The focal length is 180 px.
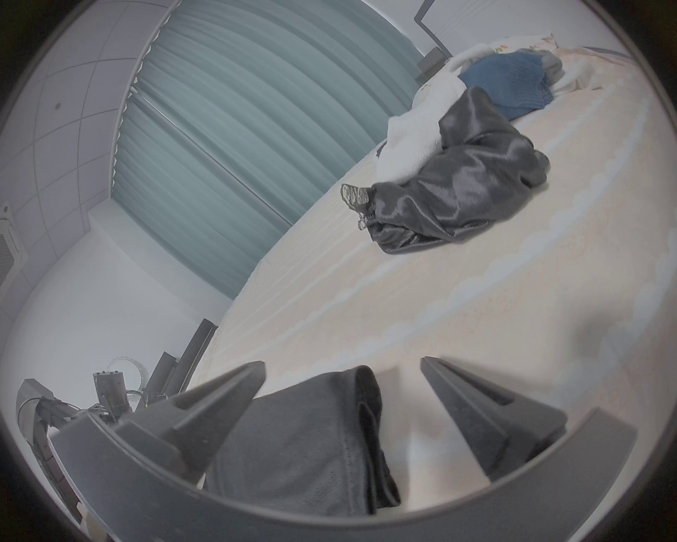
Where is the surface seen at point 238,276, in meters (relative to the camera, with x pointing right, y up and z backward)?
(-1.254, -0.056, -2.124)

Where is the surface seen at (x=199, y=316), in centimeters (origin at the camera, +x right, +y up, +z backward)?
(-182.4, -59.2, -202.3)

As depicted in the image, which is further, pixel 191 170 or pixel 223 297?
pixel 223 297

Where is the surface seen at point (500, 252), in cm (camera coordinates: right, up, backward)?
(11.1, 1.3, -9.9)

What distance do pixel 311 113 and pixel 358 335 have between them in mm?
1488

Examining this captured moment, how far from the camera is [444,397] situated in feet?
0.222

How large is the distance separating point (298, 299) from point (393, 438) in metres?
0.255

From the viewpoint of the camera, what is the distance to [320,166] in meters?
1.296

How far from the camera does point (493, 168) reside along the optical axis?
0.093m

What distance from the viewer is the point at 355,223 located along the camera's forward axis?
0.337 metres

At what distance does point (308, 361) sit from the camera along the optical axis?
0.184 m

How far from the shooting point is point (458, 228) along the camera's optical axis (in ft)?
0.415

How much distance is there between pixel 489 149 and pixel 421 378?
0.161m

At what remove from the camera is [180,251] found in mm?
1950

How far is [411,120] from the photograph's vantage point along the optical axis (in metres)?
0.160

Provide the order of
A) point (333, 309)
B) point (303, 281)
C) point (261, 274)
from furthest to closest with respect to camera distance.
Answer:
point (261, 274)
point (303, 281)
point (333, 309)

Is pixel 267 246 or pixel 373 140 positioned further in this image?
pixel 267 246

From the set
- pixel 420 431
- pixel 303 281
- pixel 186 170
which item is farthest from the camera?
pixel 186 170

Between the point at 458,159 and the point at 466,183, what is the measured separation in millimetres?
23

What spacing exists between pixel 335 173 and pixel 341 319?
1395 millimetres

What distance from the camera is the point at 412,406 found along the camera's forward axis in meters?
0.087

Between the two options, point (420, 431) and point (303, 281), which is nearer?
point (420, 431)

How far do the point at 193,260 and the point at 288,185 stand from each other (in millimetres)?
1719
